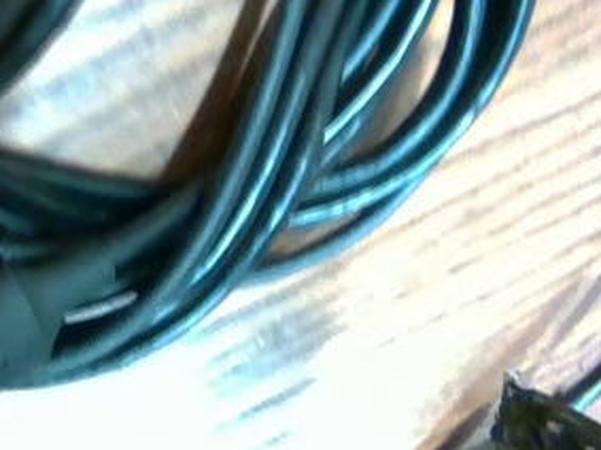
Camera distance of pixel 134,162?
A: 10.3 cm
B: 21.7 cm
A
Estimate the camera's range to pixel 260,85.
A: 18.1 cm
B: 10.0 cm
B
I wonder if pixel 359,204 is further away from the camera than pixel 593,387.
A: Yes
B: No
B
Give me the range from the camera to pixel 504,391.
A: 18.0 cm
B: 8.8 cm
A
